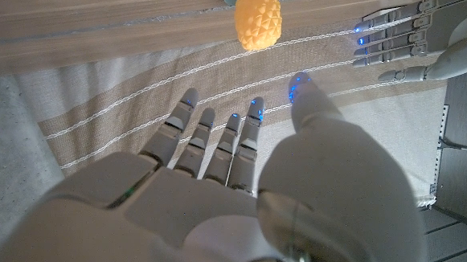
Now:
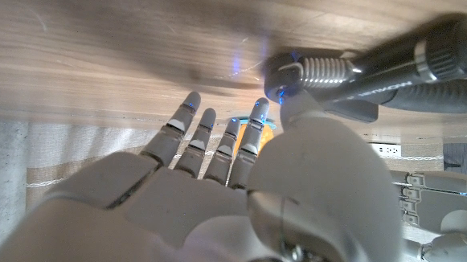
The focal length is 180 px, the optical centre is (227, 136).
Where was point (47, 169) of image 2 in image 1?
[58, 119]
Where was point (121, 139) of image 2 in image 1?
[115, 71]
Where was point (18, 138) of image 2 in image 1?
[13, 96]
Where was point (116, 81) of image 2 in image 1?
out of view
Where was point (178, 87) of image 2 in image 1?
out of view
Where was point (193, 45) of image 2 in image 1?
out of view
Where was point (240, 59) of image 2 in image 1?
out of view
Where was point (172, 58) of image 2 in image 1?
out of view
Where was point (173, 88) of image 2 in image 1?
out of view
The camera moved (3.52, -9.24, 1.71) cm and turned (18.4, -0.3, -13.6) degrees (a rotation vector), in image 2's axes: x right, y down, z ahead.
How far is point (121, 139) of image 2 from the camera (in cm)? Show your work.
In image 1: (115, 71)
Lens distortion: small, but non-square pixels can throw off triangulation
Depth by eye ≈ 63.2 cm
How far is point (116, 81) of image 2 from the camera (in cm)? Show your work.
In image 1: out of view, so can't triangulate
Depth by eye ≈ 17.7 cm
